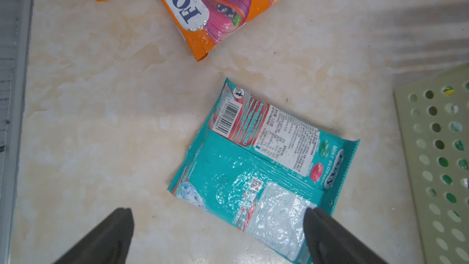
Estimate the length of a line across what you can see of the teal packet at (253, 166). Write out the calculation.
Real size ≈ 15.2 cm
Edges: (194, 139), (334, 205)
Size in the image = √((334 - 194)² + (205 - 139)²) = 155 px
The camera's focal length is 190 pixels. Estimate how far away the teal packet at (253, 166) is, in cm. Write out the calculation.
Depth = focal length × real size / size in the image = 190 × 15.2 / 155 = 18.6 cm
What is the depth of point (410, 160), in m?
0.201
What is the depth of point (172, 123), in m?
0.218
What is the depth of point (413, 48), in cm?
22.2
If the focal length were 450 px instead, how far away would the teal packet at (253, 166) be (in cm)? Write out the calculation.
Depth = focal length × real size / size in the image = 450 × 15.2 / 155 = 44.1 cm
